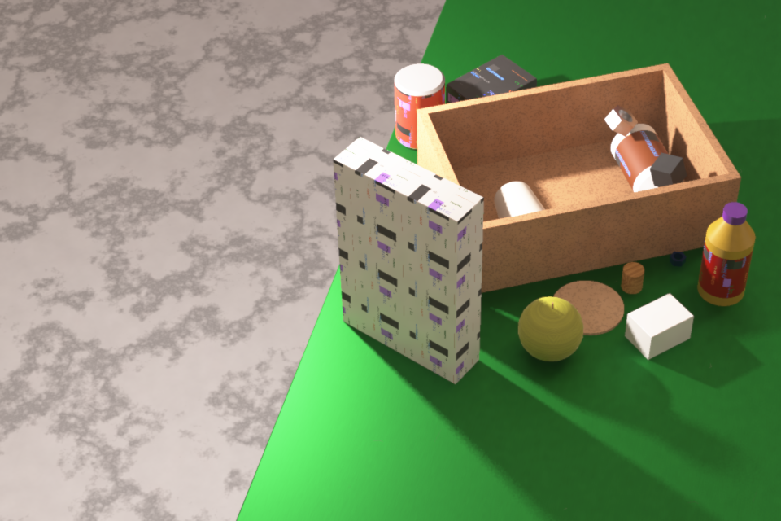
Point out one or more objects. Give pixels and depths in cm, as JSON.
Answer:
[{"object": "coaster", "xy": [594, 305], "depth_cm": 207.6}, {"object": "nut", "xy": [621, 120], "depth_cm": 219.1}]

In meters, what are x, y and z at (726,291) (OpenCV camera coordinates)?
(0.447, 0.041, 2.056)

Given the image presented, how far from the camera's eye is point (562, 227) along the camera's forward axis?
205.6cm

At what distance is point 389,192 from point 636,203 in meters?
0.399

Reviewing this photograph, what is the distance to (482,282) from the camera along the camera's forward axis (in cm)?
209.1

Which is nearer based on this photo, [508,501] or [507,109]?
[508,501]

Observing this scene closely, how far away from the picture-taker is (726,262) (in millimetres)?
2020

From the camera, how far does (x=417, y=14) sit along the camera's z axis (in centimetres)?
411.0

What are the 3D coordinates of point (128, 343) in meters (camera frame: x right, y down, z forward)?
(-0.557, 0.177, 3.292)

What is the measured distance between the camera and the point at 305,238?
3.509 m

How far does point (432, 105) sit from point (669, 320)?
0.498m

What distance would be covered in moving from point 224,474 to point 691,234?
1.258 meters

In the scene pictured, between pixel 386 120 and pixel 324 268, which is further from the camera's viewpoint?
pixel 386 120

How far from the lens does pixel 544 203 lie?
2.222 m

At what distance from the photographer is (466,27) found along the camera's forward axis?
253.2cm

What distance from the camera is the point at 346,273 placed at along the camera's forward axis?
1.998 m

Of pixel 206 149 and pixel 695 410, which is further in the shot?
pixel 206 149

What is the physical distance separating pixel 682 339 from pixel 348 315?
44.1 cm
